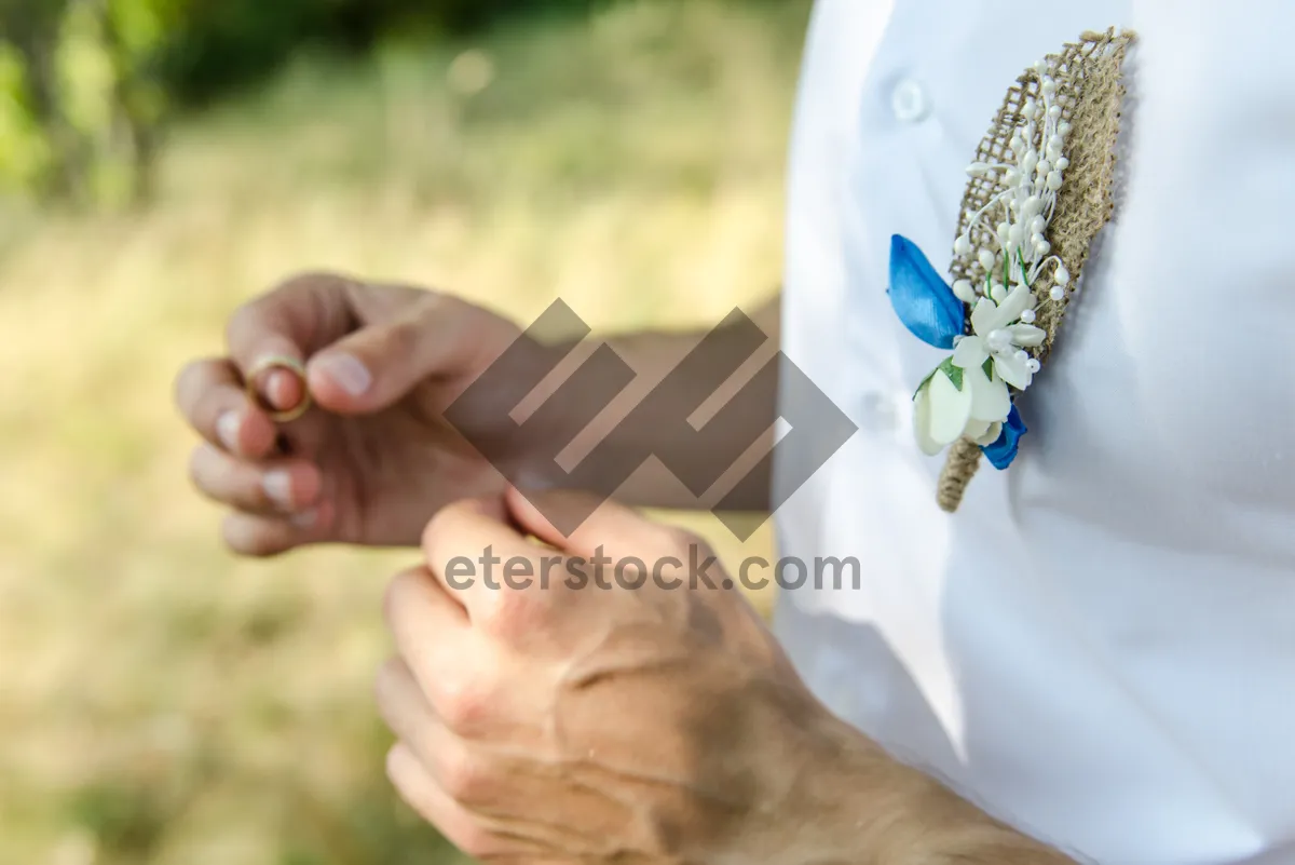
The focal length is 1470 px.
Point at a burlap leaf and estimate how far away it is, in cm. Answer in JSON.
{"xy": [1076, 196], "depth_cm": 35.6}
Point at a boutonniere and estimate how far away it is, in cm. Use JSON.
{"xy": [1012, 255], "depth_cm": 36.4}
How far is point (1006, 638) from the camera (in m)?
0.42
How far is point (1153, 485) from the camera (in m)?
0.36
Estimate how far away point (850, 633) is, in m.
0.49
